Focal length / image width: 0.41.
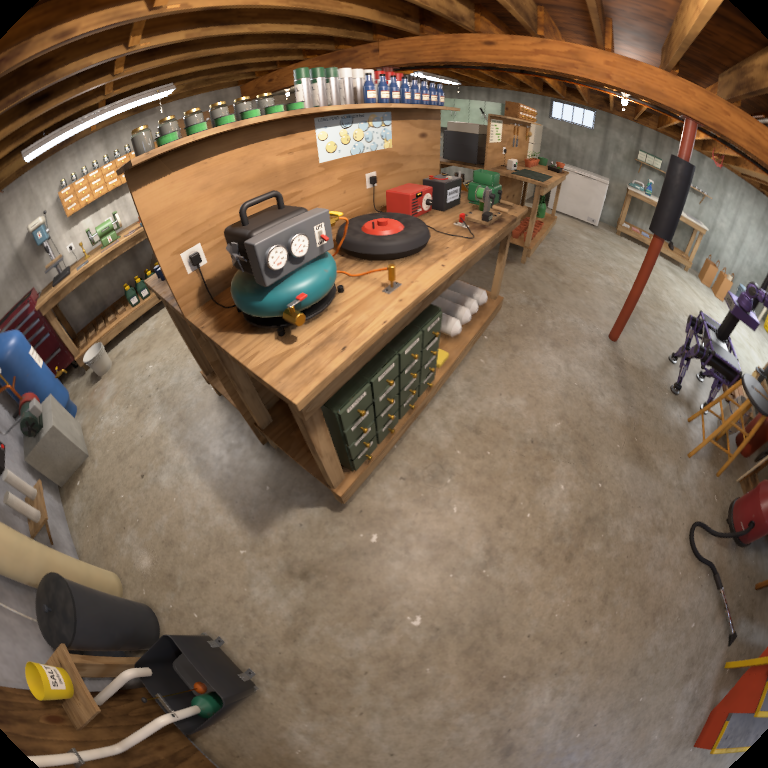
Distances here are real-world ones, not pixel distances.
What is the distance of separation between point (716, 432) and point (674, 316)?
1.931m

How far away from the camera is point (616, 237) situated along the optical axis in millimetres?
3606

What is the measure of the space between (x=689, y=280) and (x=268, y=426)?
575.0 centimetres

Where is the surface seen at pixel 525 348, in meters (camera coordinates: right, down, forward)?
(0.974, -0.244, 1.983)

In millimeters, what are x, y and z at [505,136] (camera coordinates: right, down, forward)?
(1239, -2524, 2295)

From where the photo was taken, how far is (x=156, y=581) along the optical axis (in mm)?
1046

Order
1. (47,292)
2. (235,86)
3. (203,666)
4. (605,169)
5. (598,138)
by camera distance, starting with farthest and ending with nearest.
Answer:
(605,169) > (598,138) > (235,86) > (47,292) > (203,666)

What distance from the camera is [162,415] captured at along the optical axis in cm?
172.0

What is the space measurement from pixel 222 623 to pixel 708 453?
121.95 inches

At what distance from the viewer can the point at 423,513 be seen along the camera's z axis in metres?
1.324

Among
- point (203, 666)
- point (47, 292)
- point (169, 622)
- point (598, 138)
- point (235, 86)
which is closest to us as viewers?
point (203, 666)

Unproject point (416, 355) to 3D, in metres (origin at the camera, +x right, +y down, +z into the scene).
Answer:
(0.121, -0.106, 1.153)

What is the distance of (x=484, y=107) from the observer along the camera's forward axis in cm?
369.3

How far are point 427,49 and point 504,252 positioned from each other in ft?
5.441

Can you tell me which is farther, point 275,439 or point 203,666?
point 275,439

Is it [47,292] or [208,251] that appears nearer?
[208,251]

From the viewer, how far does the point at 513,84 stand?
2999 mm

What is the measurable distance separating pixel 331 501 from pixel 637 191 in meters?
5.603

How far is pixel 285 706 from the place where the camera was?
73.4 centimetres

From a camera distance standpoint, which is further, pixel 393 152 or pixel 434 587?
pixel 393 152

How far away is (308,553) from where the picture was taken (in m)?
1.212

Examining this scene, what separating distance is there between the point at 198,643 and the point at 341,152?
7.020ft

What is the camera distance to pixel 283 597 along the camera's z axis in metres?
1.075
